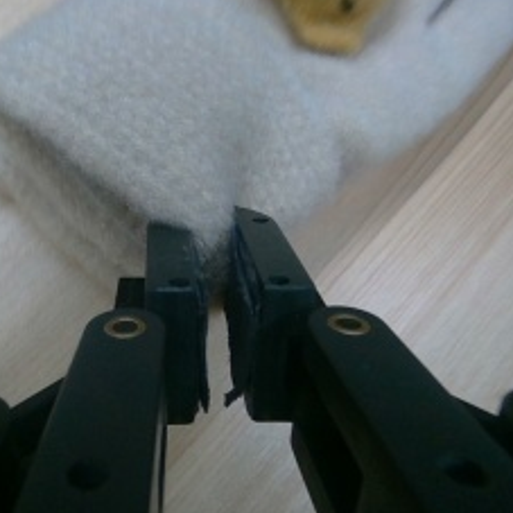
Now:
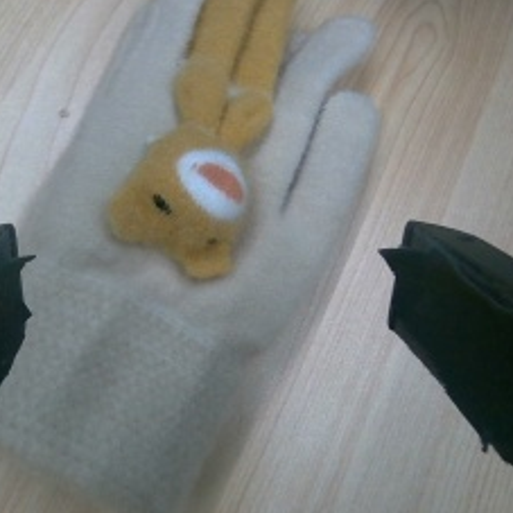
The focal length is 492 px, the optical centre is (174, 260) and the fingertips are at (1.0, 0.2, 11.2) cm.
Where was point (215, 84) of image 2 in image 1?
out of view
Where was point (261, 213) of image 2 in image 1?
[407, 7]
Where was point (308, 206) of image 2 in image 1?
[461, 26]
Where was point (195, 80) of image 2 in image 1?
out of view
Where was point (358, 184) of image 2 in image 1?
out of view
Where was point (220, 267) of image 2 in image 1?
[346, 42]
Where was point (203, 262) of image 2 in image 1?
[327, 28]
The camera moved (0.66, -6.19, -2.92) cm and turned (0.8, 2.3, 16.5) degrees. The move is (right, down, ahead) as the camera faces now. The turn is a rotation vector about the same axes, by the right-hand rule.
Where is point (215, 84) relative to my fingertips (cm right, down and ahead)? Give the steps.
Match in image 1: out of view, so can't triangulate
Depth ~ 16.3 cm
Right of the camera = (x - centre x) * depth / focal length = (215 - 174) * 16.3 / 492 = 1.4 cm
Down from the camera = (y - centre y) * depth / focal length = (84 - 260) * 16.3 / 492 = -5.8 cm
From the fingertips = (right, down, depth) - fingertips = (1.4, -5.8, 16.3) - (1.0, 0.2, 11.2) = (0.4, -6.0, 5.1) cm
Between the fingers? no
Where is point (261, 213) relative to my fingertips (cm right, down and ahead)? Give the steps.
Match in image 1: (407, 7)
Lens distortion: small
Without the rotation = (407, 7) rotated by (-0.8, -2.3, -16.5) degrees = (304, -32)
Parallax in y = -32 - 213 = -245 px
Pixels from centre = -32 - 260 = -292 px
Depth = (focal length * move down - pixels from centre * move ahead) / parallax = (492 * (-6.19) - (-292) * (-2.92)) / (-245) = (-3045.48 - 852.64) / (-245) = -3898.12 / (-245) = 15.9 cm
Right of the camera = (x - centre x) * depth / focal length = (261 - 174) * 15.9 / 492 = 2.8 cm
Down from the camera = (y - centre y) * depth / focal length = (213 - 260) * 15.9 / 492 = -1.5 cm
From the fingertips = (right, down, depth) - fingertips = (2.8, -1.5, 15.9) - (1.0, 0.2, 11.2) = (1.8, -1.7, 4.7) cm
Between the fingers? no
